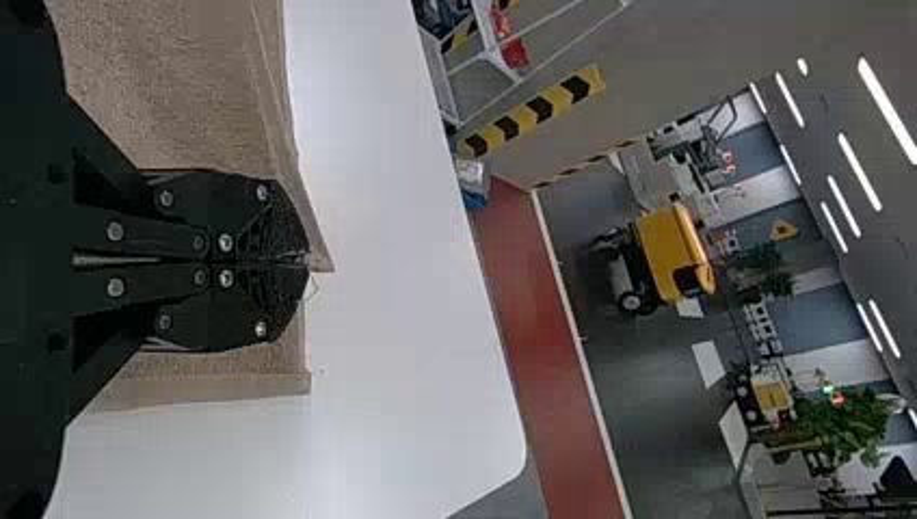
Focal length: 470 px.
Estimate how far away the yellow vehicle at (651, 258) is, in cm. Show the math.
Actual size ≈ 72.3 cm
Endpoints: (635, 222), (671, 303)
Size in pixels = √((671 − 635)² + (303 − 222)²) = 89 px
Distance = focal length × actual size ÷ size in pixels = 470 × 72.3 ÷ 89 = 381.8 cm
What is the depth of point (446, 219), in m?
0.574
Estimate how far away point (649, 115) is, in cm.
245.9
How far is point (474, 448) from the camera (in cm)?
46.2
